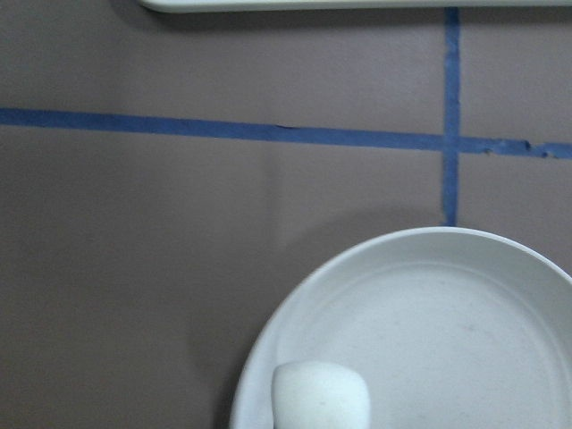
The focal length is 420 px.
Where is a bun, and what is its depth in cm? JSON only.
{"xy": [320, 398], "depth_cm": 14.2}
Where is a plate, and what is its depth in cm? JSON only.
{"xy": [446, 332], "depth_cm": 23.1}
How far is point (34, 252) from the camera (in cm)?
22.5
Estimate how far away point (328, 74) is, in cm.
24.8
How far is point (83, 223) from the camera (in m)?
0.228
